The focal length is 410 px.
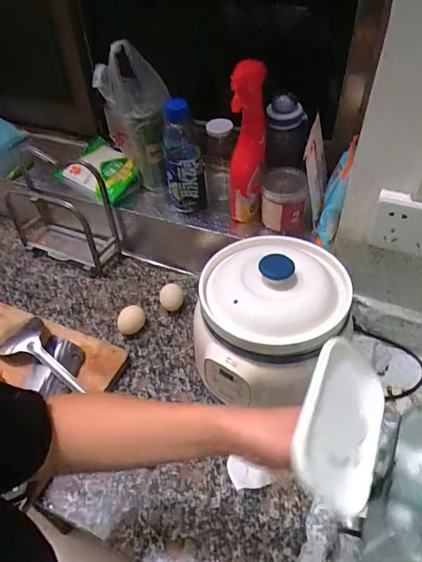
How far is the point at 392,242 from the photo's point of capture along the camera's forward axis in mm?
599

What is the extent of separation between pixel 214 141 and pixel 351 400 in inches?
22.89

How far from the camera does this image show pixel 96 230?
90.0 cm

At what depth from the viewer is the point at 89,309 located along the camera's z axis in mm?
814

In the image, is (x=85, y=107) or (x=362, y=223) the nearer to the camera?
(x=362, y=223)

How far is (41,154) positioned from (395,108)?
2.099ft

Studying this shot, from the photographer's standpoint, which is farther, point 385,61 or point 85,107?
point 85,107

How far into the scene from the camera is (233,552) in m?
0.525

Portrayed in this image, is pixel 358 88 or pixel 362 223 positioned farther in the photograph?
pixel 358 88

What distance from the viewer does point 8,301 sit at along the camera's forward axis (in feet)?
2.721

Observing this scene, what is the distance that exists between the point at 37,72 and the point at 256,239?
791 millimetres

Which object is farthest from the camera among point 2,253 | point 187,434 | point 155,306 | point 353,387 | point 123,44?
point 2,253

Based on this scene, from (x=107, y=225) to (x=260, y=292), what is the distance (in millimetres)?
455

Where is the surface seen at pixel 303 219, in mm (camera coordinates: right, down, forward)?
(167, -111, 744)

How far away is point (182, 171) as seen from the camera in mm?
749

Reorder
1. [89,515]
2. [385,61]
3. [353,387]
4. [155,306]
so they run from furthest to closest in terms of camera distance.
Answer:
[155,306] → [89,515] → [385,61] → [353,387]

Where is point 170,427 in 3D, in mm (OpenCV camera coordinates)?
(-37, 132, 370)

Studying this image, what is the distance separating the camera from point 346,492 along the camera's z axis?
0.283 meters

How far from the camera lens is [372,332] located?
2.422 ft

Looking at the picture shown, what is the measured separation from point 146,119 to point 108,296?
353 millimetres

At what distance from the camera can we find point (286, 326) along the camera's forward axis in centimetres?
52.7

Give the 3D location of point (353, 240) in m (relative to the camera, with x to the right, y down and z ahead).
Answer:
(0.227, -0.065, 0.653)

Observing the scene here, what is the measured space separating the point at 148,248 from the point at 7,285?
0.304m
